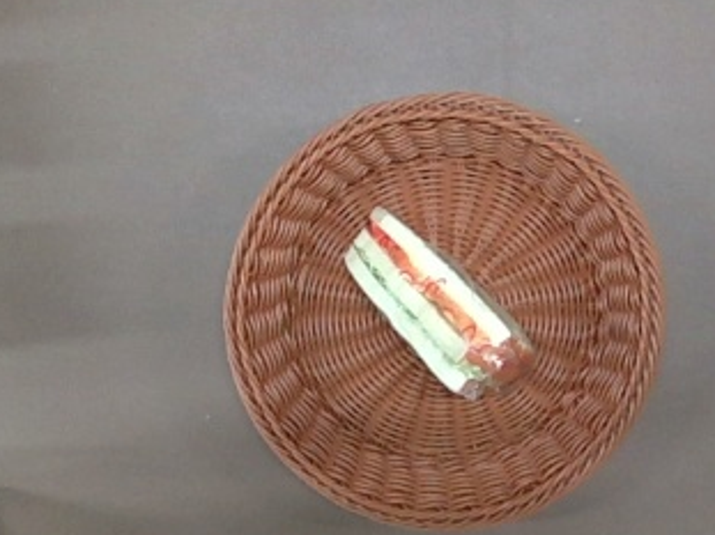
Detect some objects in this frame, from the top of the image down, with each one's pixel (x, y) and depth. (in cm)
- brown wicker basket: [518, 198], 59.8 cm
- packaged bread: [474, 347], 53.5 cm

